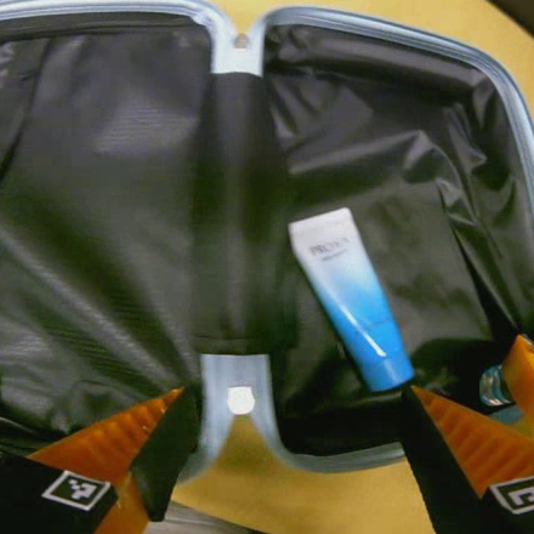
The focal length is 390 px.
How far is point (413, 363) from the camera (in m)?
0.254
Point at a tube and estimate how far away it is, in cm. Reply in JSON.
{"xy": [323, 236], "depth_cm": 23.9}
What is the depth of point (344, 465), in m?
0.167
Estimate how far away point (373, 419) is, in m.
0.211
